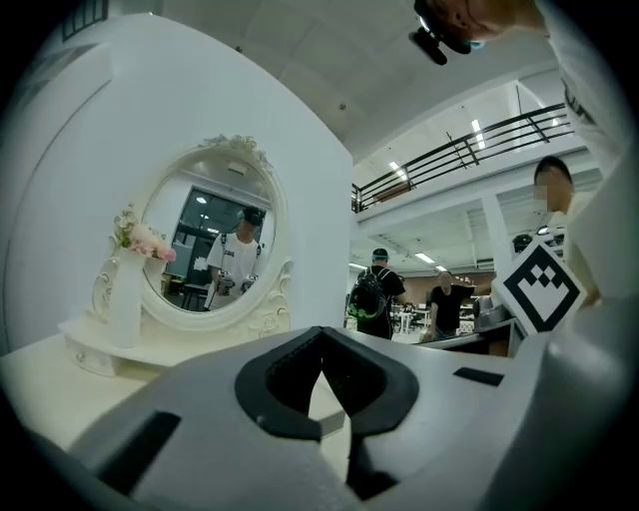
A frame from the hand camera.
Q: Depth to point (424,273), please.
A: Looks like 580.2 cm.
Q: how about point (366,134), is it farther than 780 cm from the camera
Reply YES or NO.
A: NO.
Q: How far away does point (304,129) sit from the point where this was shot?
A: 71.2 cm or so.
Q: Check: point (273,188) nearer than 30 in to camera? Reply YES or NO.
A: YES.
